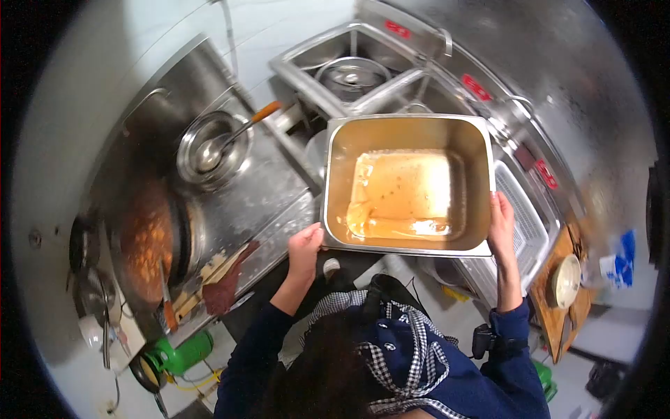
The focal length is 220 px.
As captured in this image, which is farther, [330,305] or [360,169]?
[360,169]

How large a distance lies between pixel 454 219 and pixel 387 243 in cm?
17.0

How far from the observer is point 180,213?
67.6 centimetres

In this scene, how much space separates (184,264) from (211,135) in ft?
1.730

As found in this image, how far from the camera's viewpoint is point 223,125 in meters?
0.693

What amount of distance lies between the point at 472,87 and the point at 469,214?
0.626m

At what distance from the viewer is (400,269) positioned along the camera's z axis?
1.314 meters

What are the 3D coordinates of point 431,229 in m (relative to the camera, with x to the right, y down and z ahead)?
(0.219, 0.031, 0.461)

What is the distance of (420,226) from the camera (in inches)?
18.54

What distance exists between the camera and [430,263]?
3.431 ft

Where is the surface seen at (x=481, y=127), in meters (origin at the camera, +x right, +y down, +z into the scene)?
(0.268, -0.166, 0.307)

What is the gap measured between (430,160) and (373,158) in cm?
14.2

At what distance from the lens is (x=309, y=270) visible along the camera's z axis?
360mm

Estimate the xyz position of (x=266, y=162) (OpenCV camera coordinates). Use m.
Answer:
(-0.255, -0.194, 0.730)

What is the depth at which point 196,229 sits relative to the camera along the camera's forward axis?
69.8cm

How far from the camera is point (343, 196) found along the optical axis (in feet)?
1.696

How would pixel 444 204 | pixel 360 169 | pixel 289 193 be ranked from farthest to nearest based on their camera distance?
pixel 289 193, pixel 360 169, pixel 444 204

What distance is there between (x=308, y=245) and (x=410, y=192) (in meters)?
0.278

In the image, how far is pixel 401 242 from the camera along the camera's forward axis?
470 mm

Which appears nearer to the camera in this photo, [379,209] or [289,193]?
[379,209]

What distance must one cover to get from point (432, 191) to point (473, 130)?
0.606 feet

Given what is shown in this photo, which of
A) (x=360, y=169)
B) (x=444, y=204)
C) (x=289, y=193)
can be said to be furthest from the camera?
(x=289, y=193)

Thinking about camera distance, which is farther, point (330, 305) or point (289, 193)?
point (289, 193)
